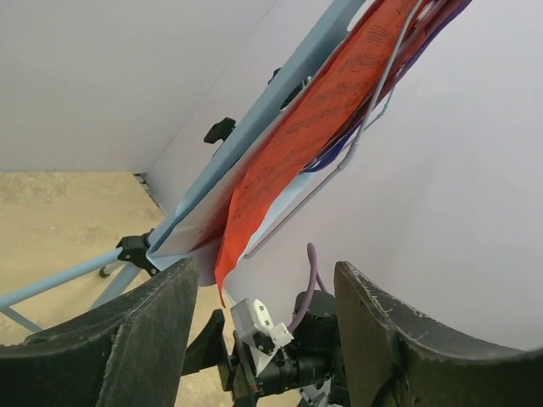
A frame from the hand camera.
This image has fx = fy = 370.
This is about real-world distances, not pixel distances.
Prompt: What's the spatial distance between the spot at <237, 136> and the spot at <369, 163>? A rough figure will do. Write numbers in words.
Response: sixty-five centimetres

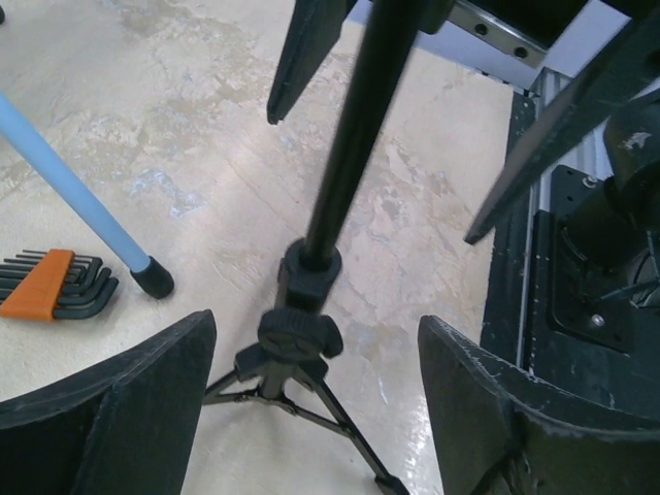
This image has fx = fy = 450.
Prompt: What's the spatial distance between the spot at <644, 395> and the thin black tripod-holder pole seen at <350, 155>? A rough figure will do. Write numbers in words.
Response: thirty-five centimetres

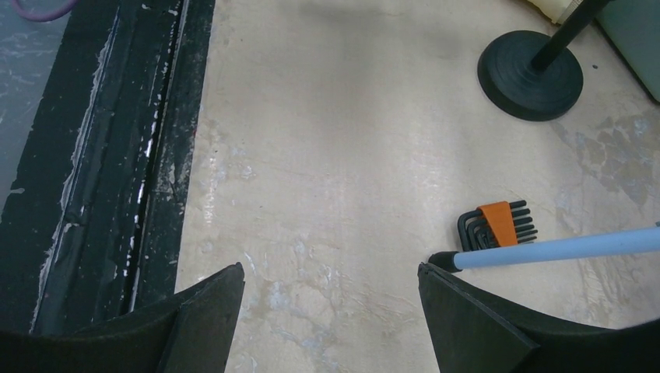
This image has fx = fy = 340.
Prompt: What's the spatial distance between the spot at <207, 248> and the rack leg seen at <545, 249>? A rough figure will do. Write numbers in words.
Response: twenty-six centimetres

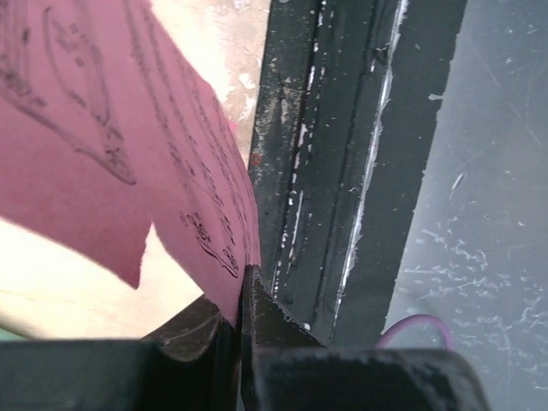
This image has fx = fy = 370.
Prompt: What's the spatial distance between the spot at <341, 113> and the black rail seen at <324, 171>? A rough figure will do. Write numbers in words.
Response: five centimetres

